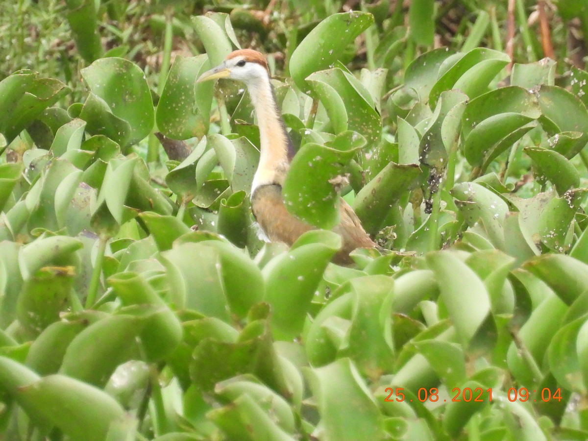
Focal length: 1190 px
the depth at point [398, 178]?
[1] 41.5 cm [2] 86.5 cm
2
Find the distance between point [175, 93] and the bird at [279, 159].
[1] 6.9 cm [2] 11.1 cm
2
What's the z-distance of the bird from the camera?
[1] 223.6 cm [2] 22.1 cm [3] 103.3 cm [4] 47.8 cm
3
how far away is point [255, 85] from the camera in this shot
[1] 203.1 cm [2] 107.5 cm
2
Quick one: point [198, 275] or point [175, 93], which is farther out from the camera?
[1] point [175, 93] [2] point [198, 275]
1
Distance, point [255, 85] to point [198, 275]?
[1] 22.0 cm [2] 42.1 cm
2
